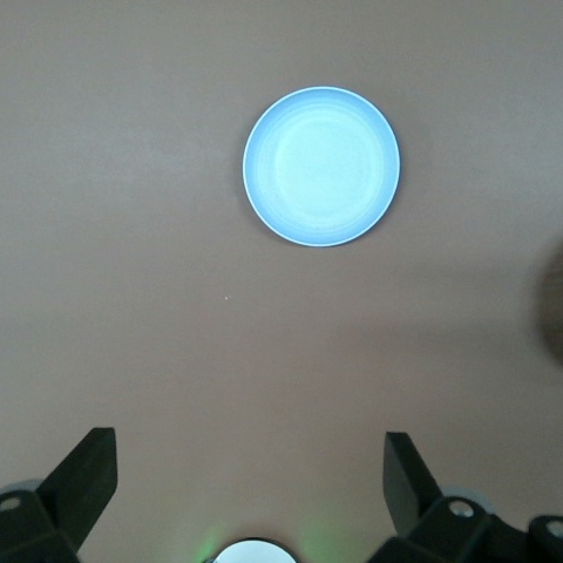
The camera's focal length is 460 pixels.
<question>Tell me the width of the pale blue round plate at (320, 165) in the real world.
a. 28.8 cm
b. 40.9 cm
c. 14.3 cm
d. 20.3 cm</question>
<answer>d. 20.3 cm</answer>
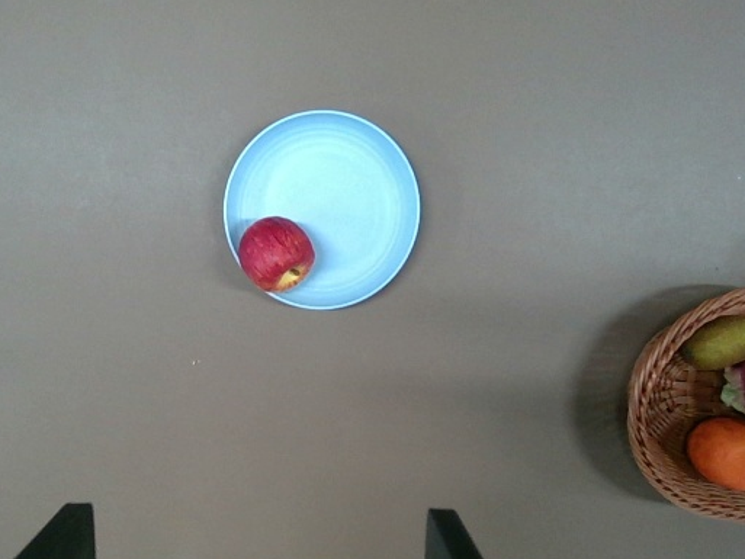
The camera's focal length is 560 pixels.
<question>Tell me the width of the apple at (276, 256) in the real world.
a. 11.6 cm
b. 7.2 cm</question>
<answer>b. 7.2 cm</answer>
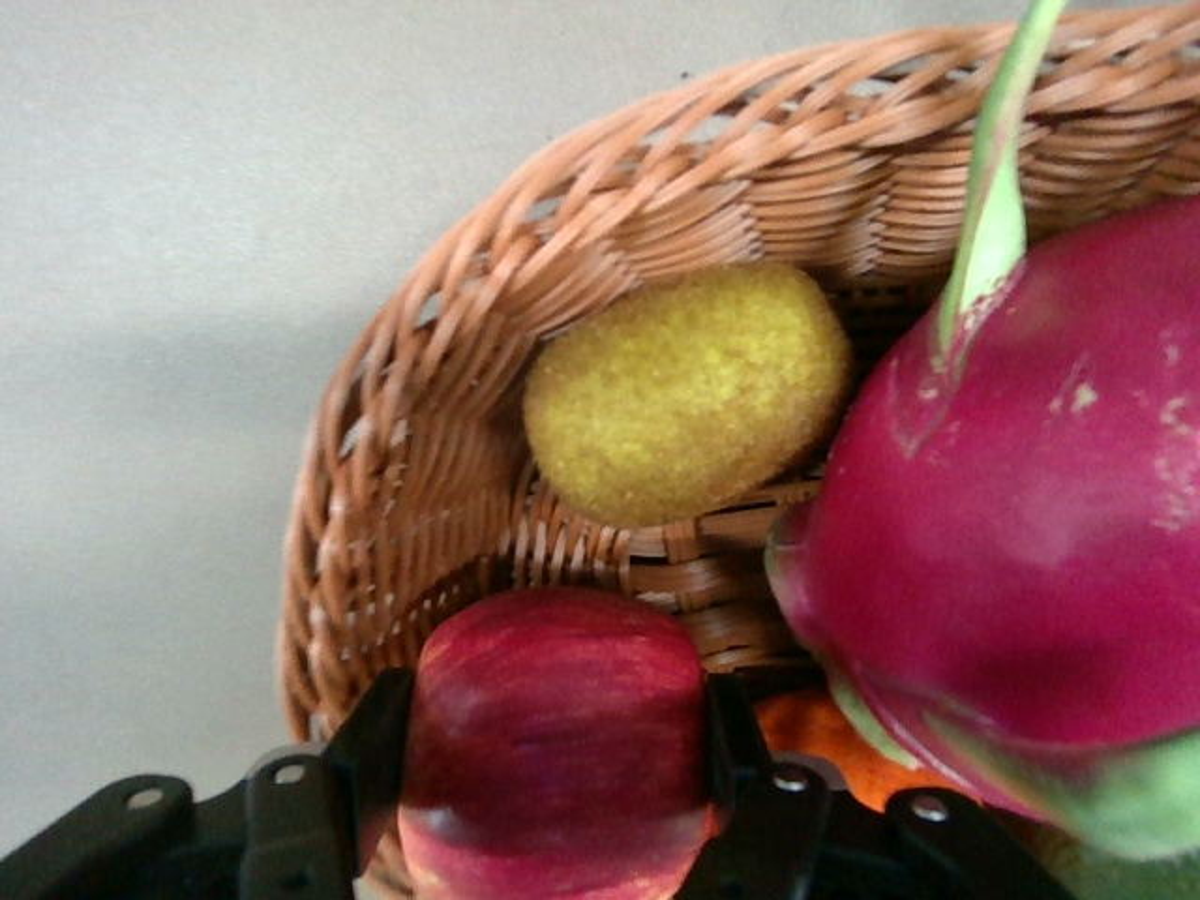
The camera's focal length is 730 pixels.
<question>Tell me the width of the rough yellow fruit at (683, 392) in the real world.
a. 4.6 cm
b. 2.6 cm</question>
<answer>a. 4.6 cm</answer>
